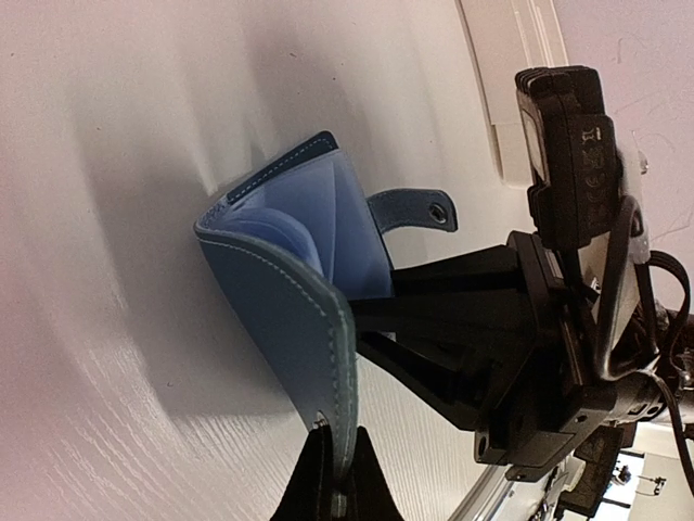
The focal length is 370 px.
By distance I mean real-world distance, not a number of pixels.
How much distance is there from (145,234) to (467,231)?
21.6cm

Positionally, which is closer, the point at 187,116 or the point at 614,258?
the point at 614,258

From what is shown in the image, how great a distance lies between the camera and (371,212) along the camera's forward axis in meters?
0.170

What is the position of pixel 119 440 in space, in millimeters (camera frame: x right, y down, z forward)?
(-78, 67, 106)

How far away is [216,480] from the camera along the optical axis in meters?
0.133

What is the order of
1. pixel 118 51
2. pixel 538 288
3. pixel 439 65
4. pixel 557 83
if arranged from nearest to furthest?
pixel 557 83 < pixel 118 51 < pixel 538 288 < pixel 439 65

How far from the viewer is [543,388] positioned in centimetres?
10.7

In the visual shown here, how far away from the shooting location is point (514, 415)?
0.389ft

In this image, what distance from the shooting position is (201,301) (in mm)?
129

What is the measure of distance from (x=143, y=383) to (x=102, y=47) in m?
0.118

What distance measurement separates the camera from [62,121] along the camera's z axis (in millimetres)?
90

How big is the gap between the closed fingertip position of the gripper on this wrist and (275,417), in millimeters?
70

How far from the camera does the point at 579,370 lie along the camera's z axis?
9.8 centimetres

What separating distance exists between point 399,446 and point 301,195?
0.178 meters

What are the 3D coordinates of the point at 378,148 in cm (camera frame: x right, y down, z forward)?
(2.2, -5.6, 18.9)

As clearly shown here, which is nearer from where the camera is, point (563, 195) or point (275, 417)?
point (563, 195)

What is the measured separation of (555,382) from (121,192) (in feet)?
0.523

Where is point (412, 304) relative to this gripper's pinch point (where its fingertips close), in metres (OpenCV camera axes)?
(0.028, -0.034, 0.041)

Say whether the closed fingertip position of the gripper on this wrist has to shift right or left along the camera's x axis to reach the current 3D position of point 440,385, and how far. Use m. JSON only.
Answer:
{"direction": "right", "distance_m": 0.044}

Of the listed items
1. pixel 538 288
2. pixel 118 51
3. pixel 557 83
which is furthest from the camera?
pixel 538 288

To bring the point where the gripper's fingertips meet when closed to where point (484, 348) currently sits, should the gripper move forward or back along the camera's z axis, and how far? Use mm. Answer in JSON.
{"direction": "forward", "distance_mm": 25}

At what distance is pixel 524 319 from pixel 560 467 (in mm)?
801

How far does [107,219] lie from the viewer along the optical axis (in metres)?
0.104

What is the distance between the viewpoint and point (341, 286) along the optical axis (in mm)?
150

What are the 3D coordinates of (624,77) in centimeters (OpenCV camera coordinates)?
(48.7, -29.9, 44.5)

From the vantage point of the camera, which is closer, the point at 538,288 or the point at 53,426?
the point at 53,426

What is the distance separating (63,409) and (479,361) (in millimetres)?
153
